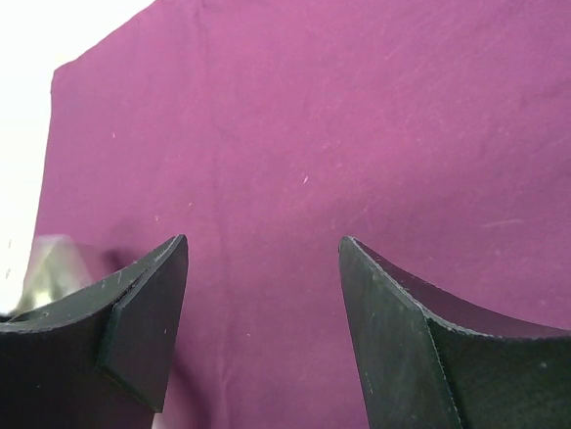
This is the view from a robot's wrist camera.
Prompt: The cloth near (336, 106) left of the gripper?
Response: no

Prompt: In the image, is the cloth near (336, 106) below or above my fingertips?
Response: above

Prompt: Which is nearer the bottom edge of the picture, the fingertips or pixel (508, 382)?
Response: pixel (508, 382)

